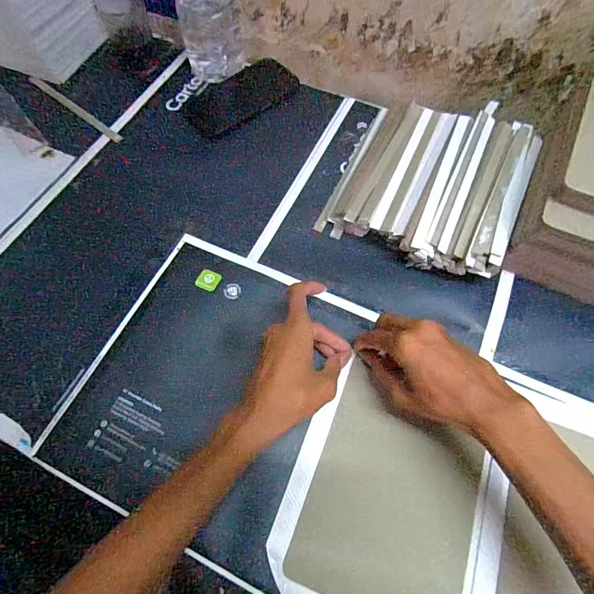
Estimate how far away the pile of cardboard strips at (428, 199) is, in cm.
46.7
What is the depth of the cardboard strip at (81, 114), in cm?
54.8
